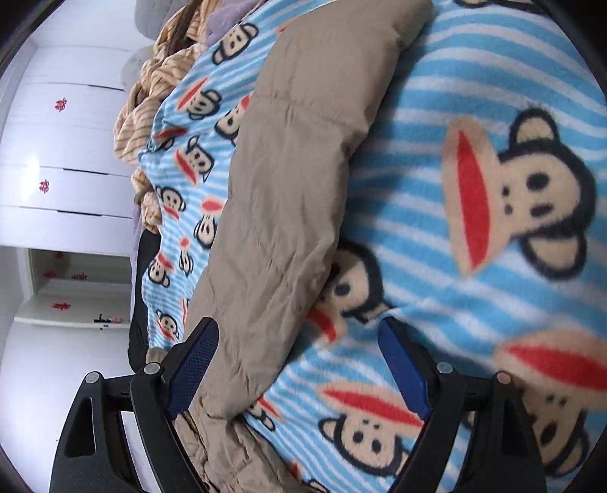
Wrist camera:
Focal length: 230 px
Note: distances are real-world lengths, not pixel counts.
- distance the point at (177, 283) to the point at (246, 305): 318 millimeters
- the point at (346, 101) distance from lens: 101 millimeters
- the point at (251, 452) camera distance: 181 millimeters
